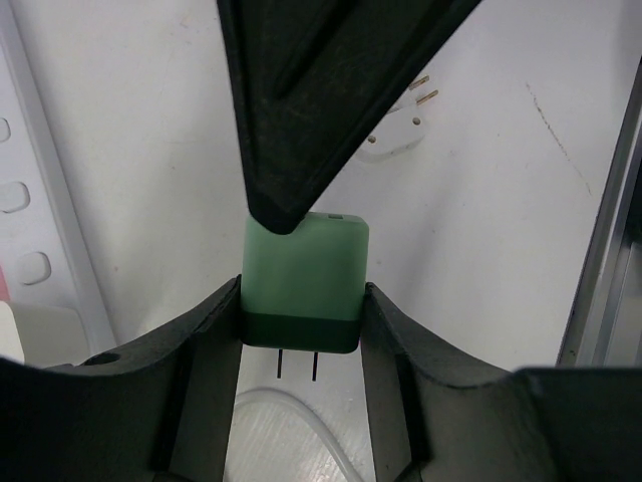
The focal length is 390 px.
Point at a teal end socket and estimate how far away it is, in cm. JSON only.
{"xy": [304, 276], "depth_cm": 12.4}
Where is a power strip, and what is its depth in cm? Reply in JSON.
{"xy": [45, 266], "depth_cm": 20.3}
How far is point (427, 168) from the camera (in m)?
0.28
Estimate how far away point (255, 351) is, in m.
0.24
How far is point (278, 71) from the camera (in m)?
0.09
